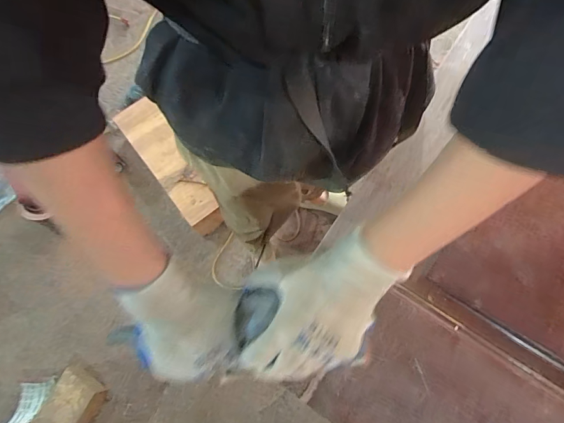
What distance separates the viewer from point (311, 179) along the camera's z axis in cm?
53.1

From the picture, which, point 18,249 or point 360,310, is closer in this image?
point 360,310

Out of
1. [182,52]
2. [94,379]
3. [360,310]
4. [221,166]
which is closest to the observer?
[360,310]

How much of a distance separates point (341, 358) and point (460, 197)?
0.159 metres

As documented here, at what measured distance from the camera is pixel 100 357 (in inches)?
45.98

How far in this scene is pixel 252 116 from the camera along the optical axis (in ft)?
1.275

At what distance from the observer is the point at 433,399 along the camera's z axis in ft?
1.400

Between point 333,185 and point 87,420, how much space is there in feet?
3.583

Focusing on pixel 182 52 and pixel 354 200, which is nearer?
pixel 182 52

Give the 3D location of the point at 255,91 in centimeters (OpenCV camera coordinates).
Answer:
(-2.7, -11.9, 36.1)

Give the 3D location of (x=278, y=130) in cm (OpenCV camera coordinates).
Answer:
(-0.4, -8.7, 39.5)

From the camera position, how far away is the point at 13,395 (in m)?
1.215

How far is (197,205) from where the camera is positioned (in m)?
1.189

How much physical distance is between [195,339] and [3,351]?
131.2 centimetres

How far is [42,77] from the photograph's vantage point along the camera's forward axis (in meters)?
0.219

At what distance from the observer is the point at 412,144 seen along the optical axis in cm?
53.1

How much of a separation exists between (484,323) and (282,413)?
868 mm

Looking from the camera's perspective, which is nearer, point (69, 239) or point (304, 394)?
point (304, 394)

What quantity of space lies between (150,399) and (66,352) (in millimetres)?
322

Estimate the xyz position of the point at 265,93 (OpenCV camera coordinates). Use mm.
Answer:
(-16, -117, 360)

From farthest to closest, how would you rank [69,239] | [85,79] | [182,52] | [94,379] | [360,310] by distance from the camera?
[69,239] → [94,379] → [182,52] → [360,310] → [85,79]

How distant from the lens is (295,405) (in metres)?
1.127

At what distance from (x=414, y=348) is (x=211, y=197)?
871mm
